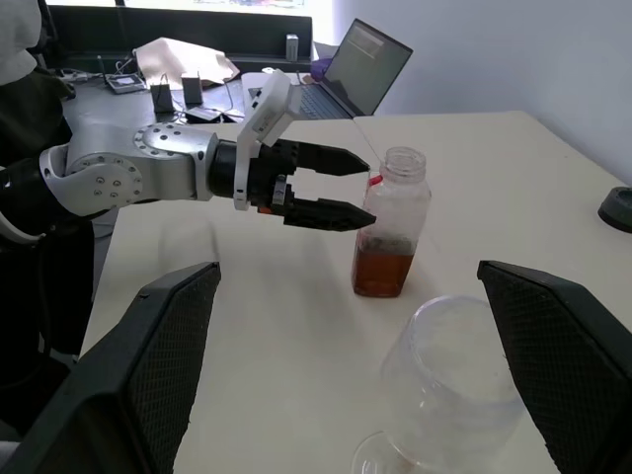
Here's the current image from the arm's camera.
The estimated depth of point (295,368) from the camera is 13.1 inches.
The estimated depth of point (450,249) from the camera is 17.9 inches.
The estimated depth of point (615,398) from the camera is 2.4 inches.
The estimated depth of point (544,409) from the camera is 3.0 inches.
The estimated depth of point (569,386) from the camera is 2.7 inches.
